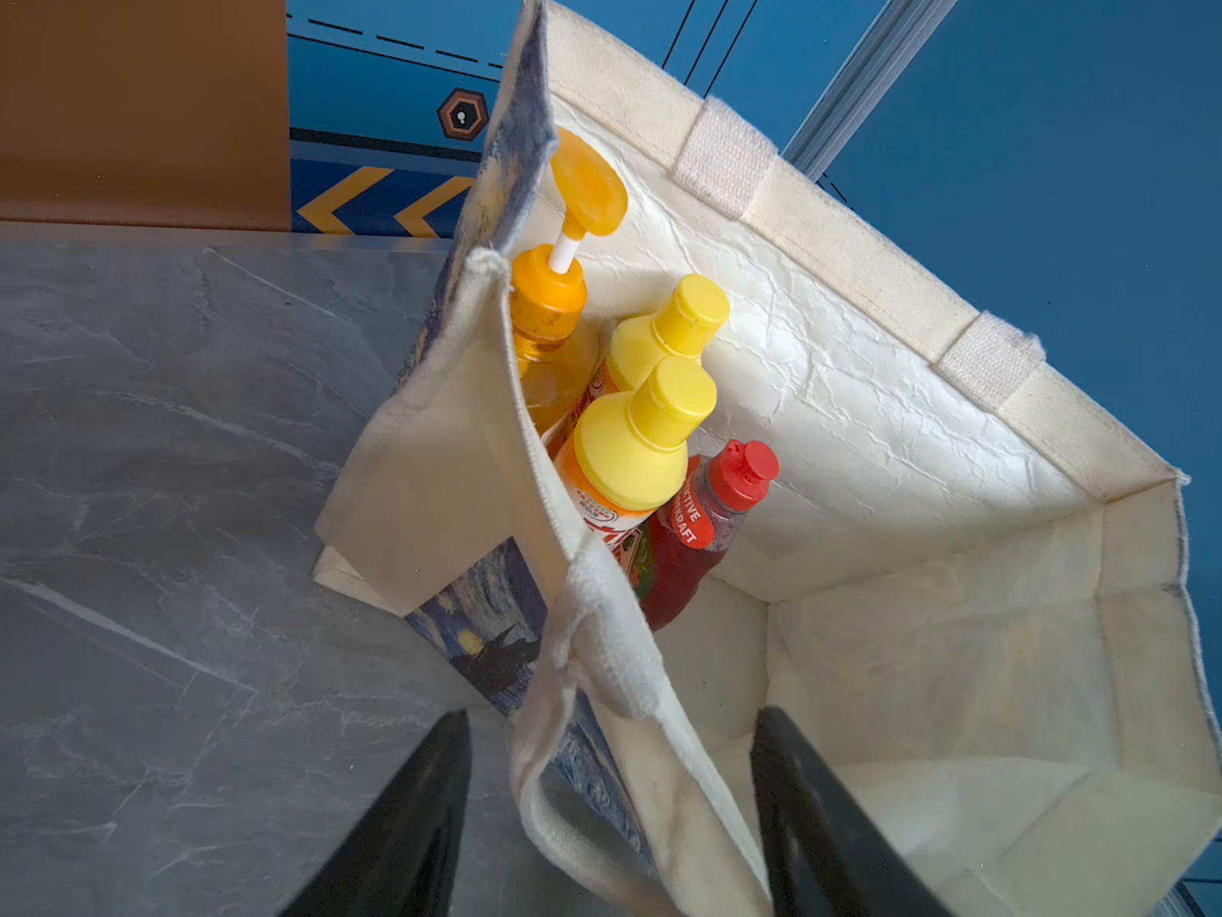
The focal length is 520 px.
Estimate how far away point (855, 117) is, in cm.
64.9
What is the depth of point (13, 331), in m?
0.323
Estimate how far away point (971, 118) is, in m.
0.562
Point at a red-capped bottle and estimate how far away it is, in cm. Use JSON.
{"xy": [682, 542], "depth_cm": 28.6}
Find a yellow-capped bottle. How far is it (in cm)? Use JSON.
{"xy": [625, 455], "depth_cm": 22.5}
